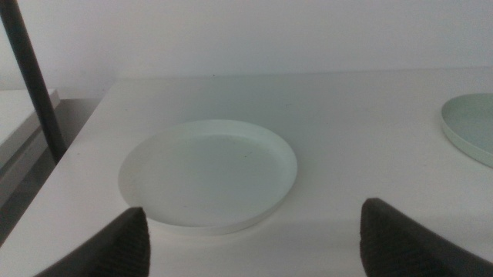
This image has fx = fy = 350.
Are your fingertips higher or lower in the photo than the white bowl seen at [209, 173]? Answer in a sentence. The fingertips are lower in the photo.
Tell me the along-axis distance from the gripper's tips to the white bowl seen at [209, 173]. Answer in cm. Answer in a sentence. For the fingertips to be even with the white bowl seen at [209, 173], the arm must advance 23.9cm.
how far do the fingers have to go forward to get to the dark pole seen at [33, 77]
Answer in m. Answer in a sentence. In the pointing direction, the distance still to close between the jaws and the dark pole seen at [33, 77] is 0.304m.
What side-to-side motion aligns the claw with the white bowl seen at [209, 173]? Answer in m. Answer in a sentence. The lateral offset of the white bowl seen at [209, 173] from the gripper fingertips is 0.045m to the left.
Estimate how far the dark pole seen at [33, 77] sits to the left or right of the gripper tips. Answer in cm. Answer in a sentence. Relative to the jaws, the side-to-side position of the dark pole seen at [33, 77] is 24.8cm to the left.
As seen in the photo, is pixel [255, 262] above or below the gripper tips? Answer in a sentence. Pixel [255, 262] appears below the gripper tips in the photo.
